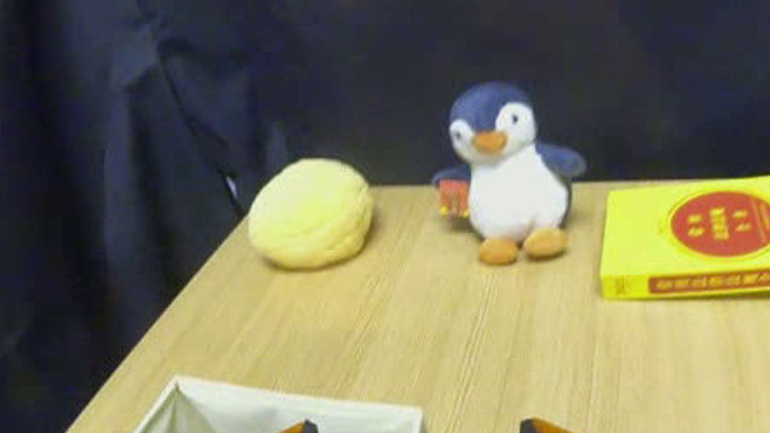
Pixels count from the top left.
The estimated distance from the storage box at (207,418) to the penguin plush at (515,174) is 45 cm.
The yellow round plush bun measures 16 cm across.
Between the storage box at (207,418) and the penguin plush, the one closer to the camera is the storage box.
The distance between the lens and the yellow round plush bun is 69 cm.
